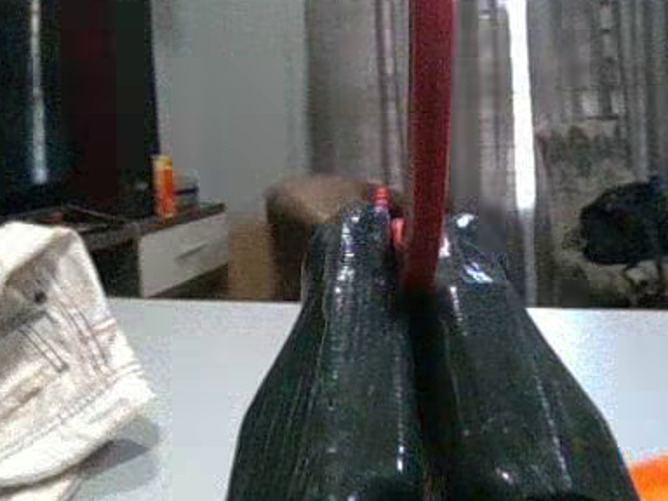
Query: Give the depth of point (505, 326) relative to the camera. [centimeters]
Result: 7.0cm
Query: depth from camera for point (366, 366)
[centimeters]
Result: 6.6cm
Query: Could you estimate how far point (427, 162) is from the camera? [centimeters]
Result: 6.8cm
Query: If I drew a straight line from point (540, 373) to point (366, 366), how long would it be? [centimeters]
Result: 1.6cm
